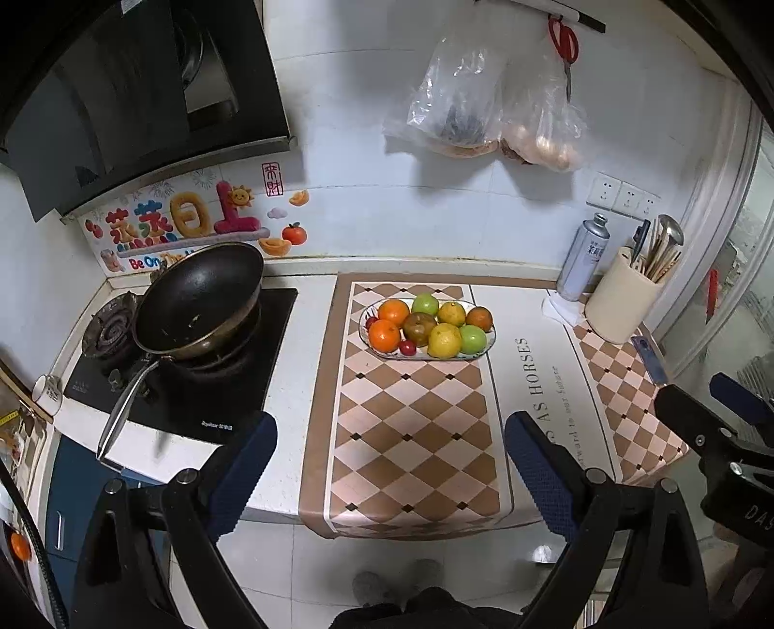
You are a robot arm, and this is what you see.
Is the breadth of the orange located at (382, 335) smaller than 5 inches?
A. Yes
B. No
A
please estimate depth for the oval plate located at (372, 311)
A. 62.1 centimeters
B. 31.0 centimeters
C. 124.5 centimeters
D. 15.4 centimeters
A
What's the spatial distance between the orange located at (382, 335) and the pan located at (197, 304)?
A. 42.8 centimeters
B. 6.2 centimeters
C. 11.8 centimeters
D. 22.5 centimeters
A
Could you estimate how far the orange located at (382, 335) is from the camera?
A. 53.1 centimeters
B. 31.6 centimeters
A
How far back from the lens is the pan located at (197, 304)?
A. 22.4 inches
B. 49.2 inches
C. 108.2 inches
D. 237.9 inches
A
